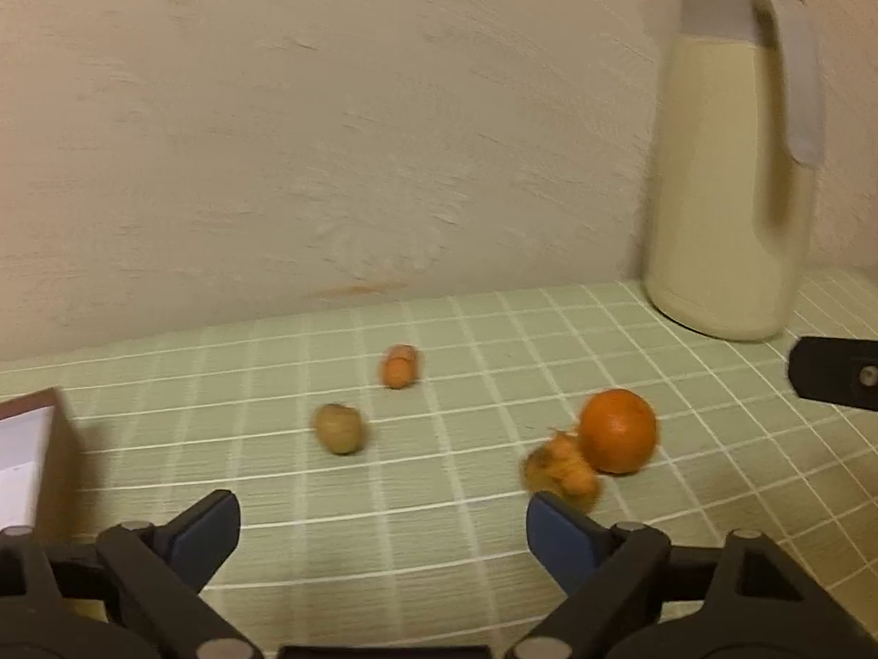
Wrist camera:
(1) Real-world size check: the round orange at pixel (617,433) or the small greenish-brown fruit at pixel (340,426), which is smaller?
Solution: The small greenish-brown fruit.
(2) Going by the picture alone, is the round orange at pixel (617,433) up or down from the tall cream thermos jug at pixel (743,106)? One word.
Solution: Down.
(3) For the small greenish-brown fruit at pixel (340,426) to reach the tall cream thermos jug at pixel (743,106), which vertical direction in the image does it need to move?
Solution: Up.
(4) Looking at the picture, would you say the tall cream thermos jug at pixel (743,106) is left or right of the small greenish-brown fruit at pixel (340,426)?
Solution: Right.
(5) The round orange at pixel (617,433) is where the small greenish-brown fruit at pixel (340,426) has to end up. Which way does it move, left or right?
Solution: Right.
